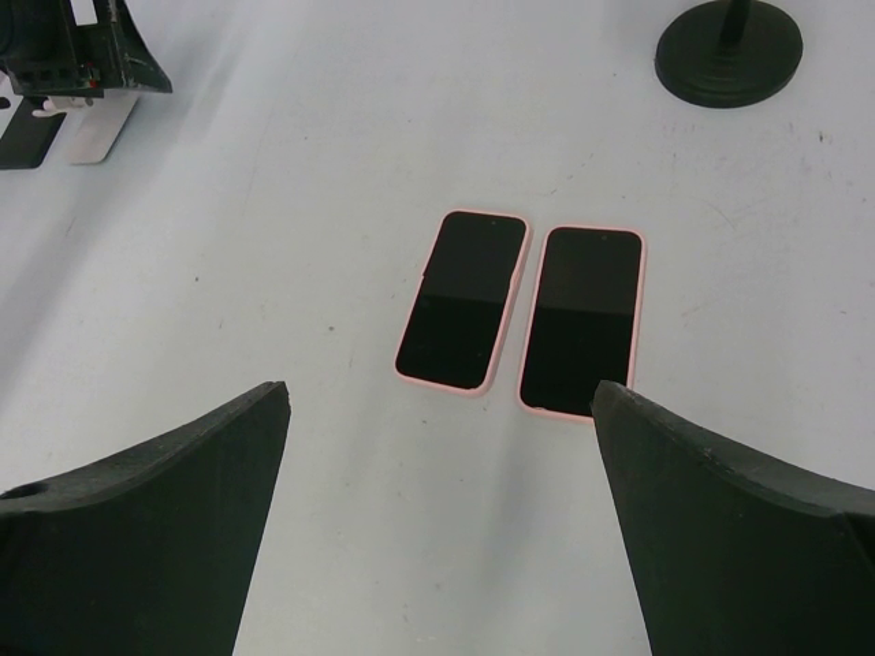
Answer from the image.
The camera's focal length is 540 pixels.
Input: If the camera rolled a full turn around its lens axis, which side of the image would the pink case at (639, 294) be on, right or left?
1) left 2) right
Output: 2
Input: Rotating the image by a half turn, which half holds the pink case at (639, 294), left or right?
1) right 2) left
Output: 2
